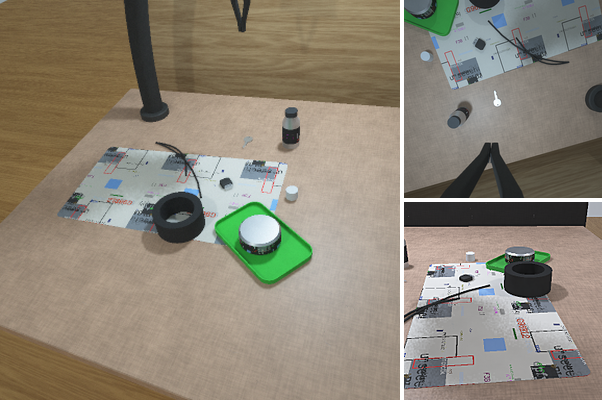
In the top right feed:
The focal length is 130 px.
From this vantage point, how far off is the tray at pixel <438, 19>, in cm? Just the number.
38.1

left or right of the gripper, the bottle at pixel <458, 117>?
left

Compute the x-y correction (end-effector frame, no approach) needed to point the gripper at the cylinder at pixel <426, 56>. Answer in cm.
20.3 left, 14.1 up

